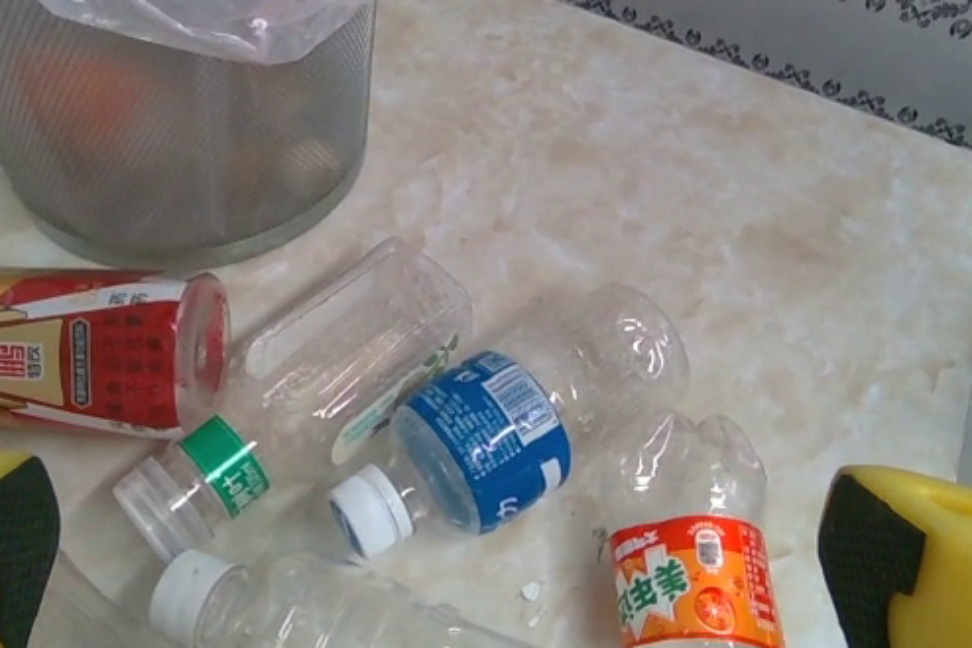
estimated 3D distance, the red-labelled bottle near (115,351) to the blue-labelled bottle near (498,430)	0.15 m
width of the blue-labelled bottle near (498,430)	0.06 m
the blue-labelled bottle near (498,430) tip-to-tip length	0.16 m
